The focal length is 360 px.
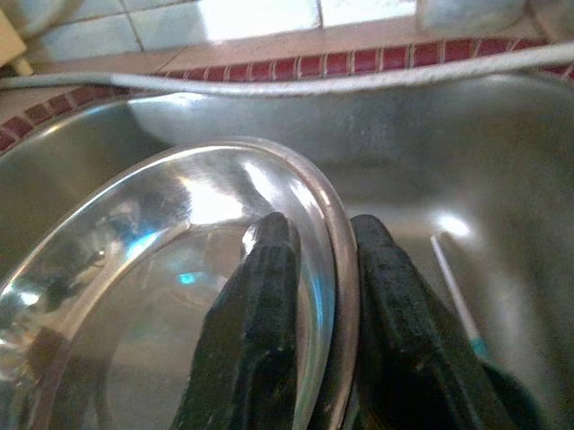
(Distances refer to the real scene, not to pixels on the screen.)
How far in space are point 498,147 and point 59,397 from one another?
258 mm

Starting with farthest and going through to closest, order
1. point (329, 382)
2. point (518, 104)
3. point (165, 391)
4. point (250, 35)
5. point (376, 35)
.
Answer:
point (250, 35), point (376, 35), point (518, 104), point (165, 391), point (329, 382)

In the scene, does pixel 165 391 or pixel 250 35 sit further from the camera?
pixel 250 35

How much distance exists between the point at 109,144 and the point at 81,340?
212mm

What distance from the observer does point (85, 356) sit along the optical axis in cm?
14.9

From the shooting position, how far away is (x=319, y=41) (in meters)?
0.28

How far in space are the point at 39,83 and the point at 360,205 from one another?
302 mm

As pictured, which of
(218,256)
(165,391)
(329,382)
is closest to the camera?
(329,382)

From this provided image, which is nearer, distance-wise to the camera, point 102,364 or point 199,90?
point 102,364

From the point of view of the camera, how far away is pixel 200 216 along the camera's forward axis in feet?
0.54

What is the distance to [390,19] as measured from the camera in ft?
0.91

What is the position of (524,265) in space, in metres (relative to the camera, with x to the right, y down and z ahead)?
(0.146, 0.034, 0.221)

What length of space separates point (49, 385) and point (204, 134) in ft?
0.68

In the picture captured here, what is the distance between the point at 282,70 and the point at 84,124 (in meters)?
0.18

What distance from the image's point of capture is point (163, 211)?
16.6 centimetres

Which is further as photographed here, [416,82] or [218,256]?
[416,82]

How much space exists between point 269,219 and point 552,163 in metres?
0.18

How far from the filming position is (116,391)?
13.6 cm

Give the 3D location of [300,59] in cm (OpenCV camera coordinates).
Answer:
(1.1, -10.8, 26.0)

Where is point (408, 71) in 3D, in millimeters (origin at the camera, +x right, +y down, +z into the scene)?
(73, -83, 217)

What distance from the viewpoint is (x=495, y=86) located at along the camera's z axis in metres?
0.20

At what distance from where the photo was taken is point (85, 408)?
0.445 feet

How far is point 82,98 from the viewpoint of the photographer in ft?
1.01
